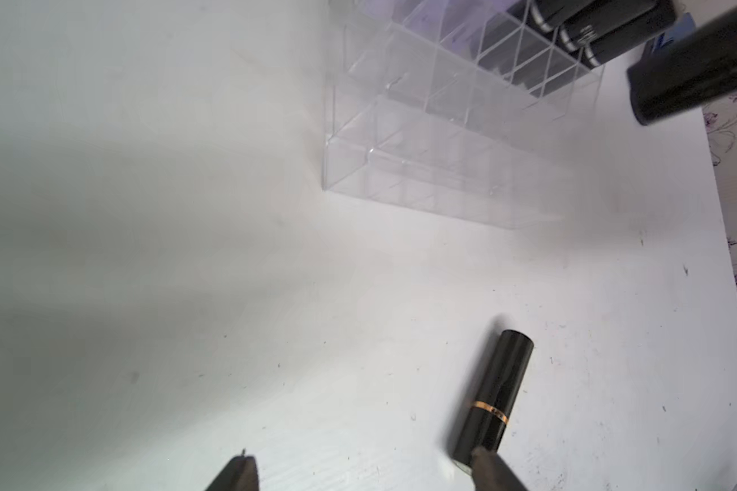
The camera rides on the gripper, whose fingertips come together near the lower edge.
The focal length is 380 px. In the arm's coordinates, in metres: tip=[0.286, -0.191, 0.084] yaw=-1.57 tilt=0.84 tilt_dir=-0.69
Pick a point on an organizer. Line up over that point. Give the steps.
Organizer: pixel (437, 156)
Where the gripper would land: (265, 414)
Error right in the image ≈ 0.095 m
Error up in the image ≈ 0.122 m
Image right, in the arm's axes = (cos(yaw), sin(yaw)) = (cos(-1.57), sin(-1.57)) = (0.001, -1.000)
Image up, in the arm's axes = (-sin(yaw), cos(yaw)) = (1.000, 0.001)
Move = error right × image right + error up × image up = 0.095 × (0.001, -1.000) + 0.122 × (1.000, 0.001) = (0.122, -0.095) m
Target = tip + move = (0.286, -0.191) + (0.122, -0.095) = (0.408, -0.286) m
Length of the move = √(0.122² + (-0.095)²) = 0.155 m
Already lined up (within 0.02 m)? 0.155 ≥ 0.02, so no
